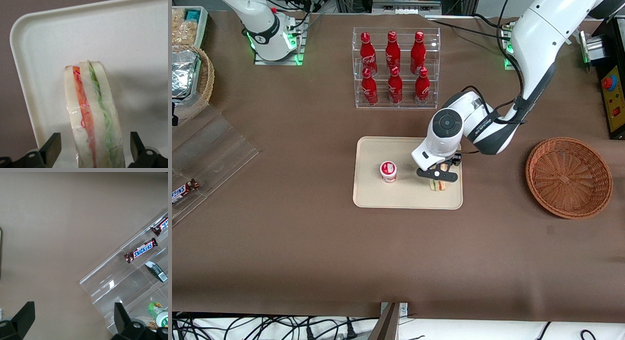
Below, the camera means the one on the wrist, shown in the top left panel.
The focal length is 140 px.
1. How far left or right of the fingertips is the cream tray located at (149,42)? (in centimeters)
Looks like 7.0 cm to the right.
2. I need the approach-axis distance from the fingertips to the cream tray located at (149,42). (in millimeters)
28 mm.
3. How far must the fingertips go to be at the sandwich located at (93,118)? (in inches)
Something like 1.6 in.
